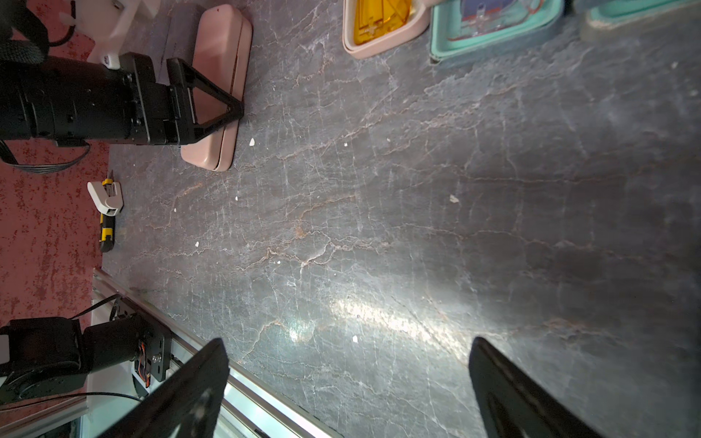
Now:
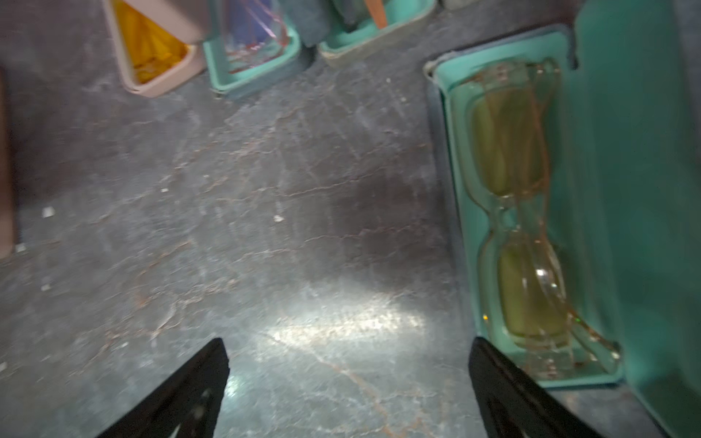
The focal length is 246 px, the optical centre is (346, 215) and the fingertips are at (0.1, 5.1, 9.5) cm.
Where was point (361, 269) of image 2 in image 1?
[544, 283]
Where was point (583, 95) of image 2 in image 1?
out of view
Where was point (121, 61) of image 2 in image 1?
[345, 22]
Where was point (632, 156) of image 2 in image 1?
out of view
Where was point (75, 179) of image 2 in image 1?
[277, 121]
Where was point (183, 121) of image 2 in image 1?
[381, 84]
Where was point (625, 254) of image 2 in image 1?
out of view
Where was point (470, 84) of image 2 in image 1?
out of view
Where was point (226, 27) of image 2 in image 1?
out of view
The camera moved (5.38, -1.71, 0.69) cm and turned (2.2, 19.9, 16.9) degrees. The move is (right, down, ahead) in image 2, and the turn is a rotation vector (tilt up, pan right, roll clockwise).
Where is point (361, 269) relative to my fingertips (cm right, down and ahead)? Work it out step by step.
In image 1: (544, 283)
Lens distortion: small
Corrected for the turn = (544, 283) rotated by (-2.2, -19.9, -16.9) degrees = (442, 241)
Disparity in x = 442 − 361 = 81 px
Pixels from centre = 442 − 346 = 96 px
Depth = (focal length × move right − pixels from centre × move ahead) / disparity = (246 × 5.38 − 96 × 0.69) / 81 = (1323.48 − 66.24) / 81 = 1257.24 / 81 = 15.5 cm
Right of the camera ≈ 1.0 cm
Down from the camera ≈ 3.1 cm
Offset = (right, down, depth) − fingertips = (1.0, 3.1, 15.5) − (0.1, 5.1, 9.5) = (0.9, -2.0, 6.0) cm
Would the fingertips close on that exact spot? no
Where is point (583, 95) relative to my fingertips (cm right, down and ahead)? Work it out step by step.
In image 1: out of view, so can't triangulate
Estimated depth ≈ 11.5 cm
Right of the camera ≈ 11.1 cm
Down from the camera ≈ -5.2 cm
Offset = (right, down, depth) − fingertips = (11.1, -5.2, 11.5) − (0.1, 5.1, 9.5) = (11.0, -10.3, 2.0) cm
Would the fingertips close on that exact spot? no
